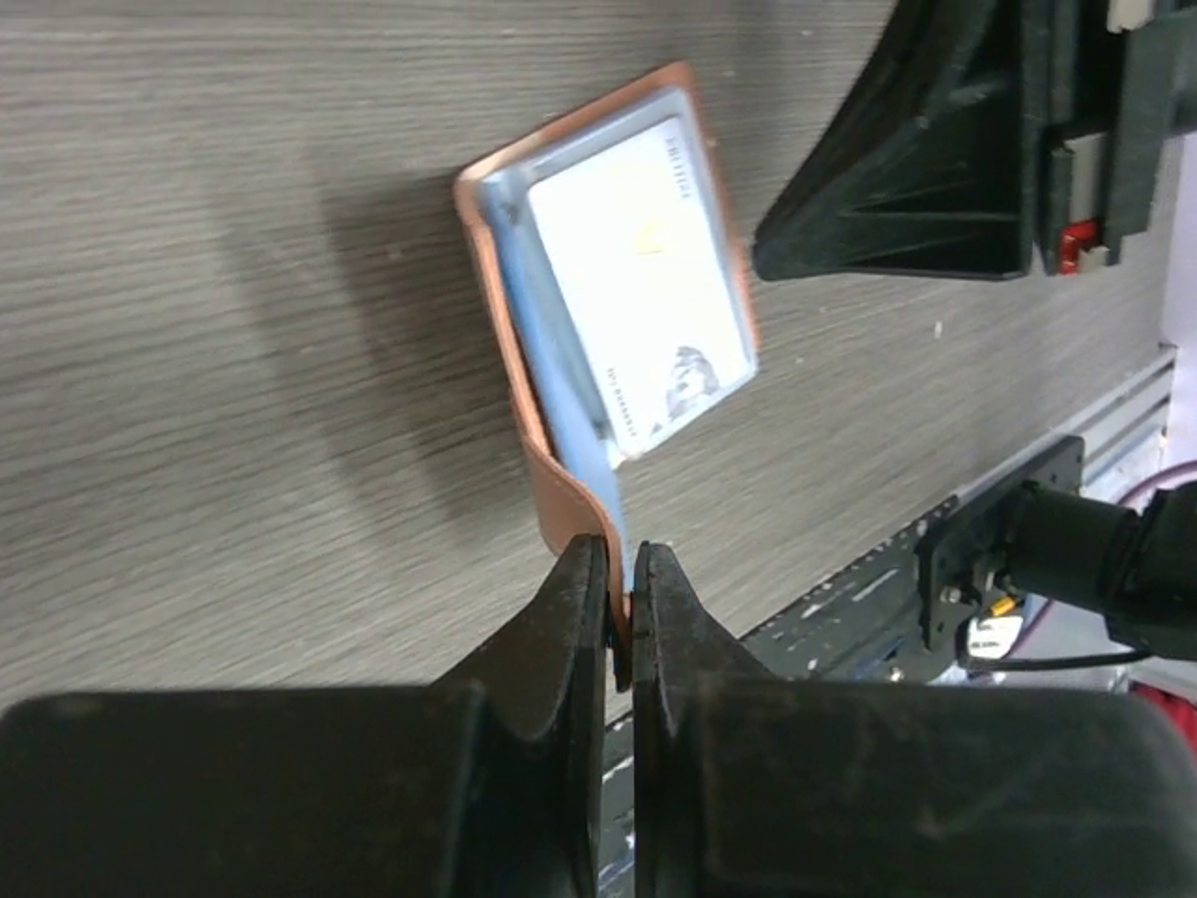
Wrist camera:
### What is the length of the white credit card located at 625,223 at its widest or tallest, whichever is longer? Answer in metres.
0.086 metres, roughly.

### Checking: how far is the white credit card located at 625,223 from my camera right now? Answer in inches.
I'd estimate 9.0 inches.

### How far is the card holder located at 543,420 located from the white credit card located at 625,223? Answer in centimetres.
approx 6.0 centimetres

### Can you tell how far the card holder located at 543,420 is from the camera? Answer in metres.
Looks like 0.223 metres.

